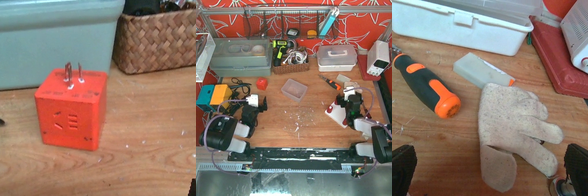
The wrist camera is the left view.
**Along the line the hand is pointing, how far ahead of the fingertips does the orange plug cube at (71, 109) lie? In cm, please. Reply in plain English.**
Looks like 11.0 centimeters.

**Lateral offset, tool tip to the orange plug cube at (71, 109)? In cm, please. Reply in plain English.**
About 0.8 centimeters to the left.

